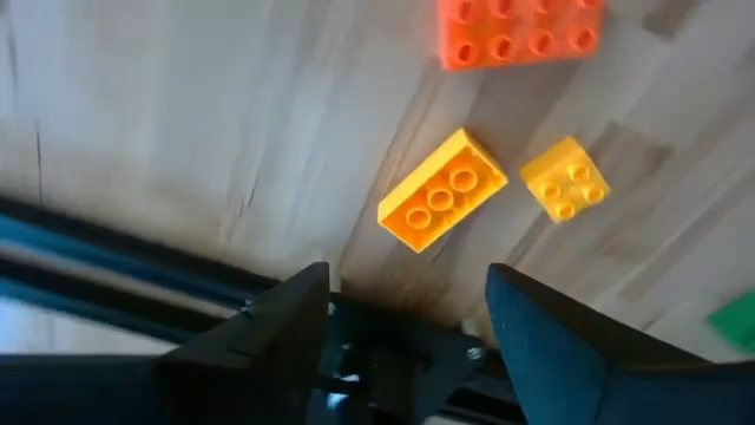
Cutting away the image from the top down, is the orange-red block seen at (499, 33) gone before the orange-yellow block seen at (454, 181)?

Yes.

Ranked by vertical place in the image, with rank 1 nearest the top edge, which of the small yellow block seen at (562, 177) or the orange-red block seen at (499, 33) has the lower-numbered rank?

The orange-red block.

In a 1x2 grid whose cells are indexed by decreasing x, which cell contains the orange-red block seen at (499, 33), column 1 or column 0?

Column 0.

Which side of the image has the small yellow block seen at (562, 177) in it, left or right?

Right.

